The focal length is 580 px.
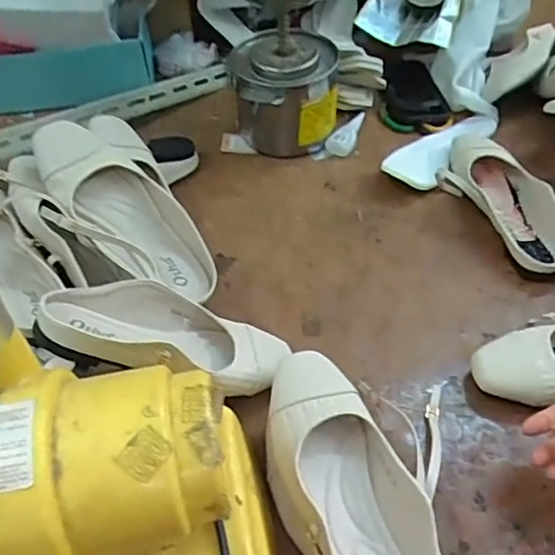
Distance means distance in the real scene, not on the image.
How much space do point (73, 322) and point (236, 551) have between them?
0.738ft

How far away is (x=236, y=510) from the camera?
399 millimetres

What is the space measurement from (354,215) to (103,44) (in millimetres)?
428

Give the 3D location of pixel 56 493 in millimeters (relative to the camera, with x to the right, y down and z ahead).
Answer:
(-117, 114, 305)

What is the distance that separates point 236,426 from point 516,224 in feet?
1.34

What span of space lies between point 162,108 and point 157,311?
443mm

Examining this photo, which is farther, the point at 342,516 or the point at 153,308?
the point at 153,308

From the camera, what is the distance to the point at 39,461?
0.994 feet

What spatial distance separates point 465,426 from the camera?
52.0cm

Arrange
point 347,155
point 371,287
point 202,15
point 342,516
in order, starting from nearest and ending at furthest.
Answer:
point 342,516
point 371,287
point 347,155
point 202,15

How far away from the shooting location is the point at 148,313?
1.733 ft

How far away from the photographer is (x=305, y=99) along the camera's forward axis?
28.29 inches

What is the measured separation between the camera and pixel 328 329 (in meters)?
0.59

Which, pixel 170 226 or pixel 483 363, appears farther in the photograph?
pixel 170 226

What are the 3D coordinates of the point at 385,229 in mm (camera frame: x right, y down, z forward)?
(128, -57, 679)

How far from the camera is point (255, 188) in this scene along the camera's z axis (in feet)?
2.45

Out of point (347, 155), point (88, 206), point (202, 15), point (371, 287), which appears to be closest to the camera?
point (88, 206)

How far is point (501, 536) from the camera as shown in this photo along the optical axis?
1.495ft

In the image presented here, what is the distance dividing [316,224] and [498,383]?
0.28 m

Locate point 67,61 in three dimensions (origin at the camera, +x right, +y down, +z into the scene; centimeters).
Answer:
(-29.7, -30.6, 82.0)

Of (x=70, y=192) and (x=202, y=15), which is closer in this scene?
(x=70, y=192)

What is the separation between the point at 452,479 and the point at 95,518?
1.003 feet

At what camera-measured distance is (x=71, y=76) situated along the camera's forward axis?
0.84 metres
